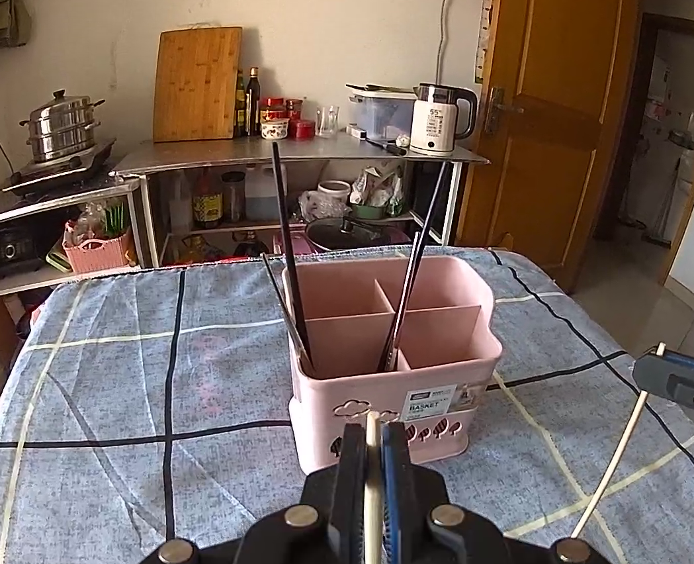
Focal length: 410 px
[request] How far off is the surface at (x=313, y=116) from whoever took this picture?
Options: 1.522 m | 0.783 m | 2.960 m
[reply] 1.522 m
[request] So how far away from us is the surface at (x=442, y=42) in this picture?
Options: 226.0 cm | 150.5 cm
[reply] 150.5 cm
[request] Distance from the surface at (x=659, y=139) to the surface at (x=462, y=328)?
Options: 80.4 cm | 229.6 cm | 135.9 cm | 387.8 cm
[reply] 387.8 cm
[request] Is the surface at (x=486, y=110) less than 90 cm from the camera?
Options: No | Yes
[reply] No
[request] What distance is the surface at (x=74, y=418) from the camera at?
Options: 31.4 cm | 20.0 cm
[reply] 31.4 cm
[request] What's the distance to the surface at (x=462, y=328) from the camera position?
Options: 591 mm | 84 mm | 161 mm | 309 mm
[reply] 309 mm
